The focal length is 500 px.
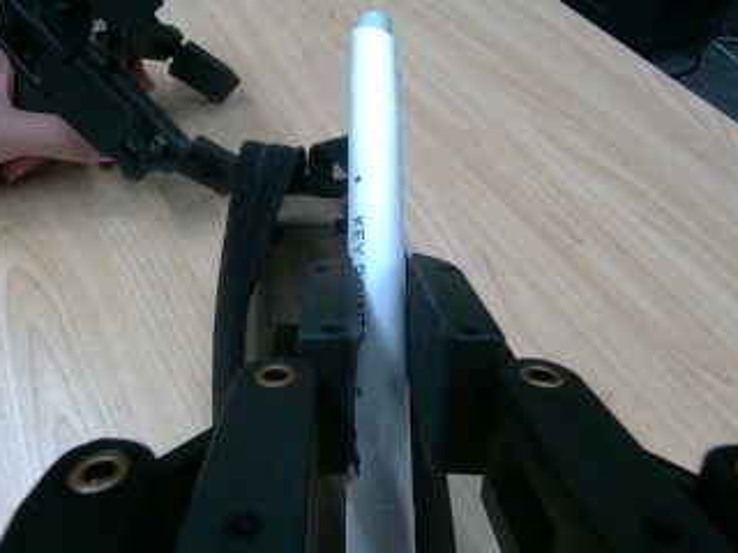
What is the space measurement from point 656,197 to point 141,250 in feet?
1.03

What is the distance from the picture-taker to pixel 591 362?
0.26 meters

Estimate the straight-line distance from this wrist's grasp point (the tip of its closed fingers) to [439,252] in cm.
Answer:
17.6

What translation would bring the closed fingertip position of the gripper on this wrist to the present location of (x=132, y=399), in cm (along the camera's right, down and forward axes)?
(-10.5, 4.9, 10.3)

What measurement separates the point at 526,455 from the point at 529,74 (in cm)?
38.3

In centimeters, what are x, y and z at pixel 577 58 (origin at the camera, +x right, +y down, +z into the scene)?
(16.4, -17.2, 40.9)

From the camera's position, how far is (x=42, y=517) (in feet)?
0.16

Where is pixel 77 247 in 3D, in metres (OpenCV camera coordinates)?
(-0.156, -0.015, 0.255)

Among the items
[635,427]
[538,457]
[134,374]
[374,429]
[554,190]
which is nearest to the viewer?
[538,457]

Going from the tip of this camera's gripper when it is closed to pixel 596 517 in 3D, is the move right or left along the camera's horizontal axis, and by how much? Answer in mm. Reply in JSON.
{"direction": "right", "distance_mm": 23}

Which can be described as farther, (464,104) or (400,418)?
(464,104)

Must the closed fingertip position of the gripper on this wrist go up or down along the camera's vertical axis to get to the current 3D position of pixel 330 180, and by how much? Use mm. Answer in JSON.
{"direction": "up", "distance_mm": 55}

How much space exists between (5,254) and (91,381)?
92mm

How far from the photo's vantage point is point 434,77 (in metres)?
0.37

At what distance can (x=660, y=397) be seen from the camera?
0.25 m

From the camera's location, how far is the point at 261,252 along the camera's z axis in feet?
0.59

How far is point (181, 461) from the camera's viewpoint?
65 millimetres

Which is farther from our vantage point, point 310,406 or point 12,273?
point 12,273

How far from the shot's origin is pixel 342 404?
78mm

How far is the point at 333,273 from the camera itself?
0.313 ft

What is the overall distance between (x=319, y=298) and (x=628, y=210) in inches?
11.49

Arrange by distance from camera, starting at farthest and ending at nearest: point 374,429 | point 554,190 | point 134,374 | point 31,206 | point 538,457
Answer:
point 554,190, point 31,206, point 134,374, point 374,429, point 538,457

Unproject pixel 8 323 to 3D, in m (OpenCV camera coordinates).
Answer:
(-0.174, 0.023, 0.226)

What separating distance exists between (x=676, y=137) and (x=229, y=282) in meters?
0.34

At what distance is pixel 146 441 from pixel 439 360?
176 mm

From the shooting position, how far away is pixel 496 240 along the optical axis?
0.29 m

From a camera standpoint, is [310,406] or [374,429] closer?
[310,406]
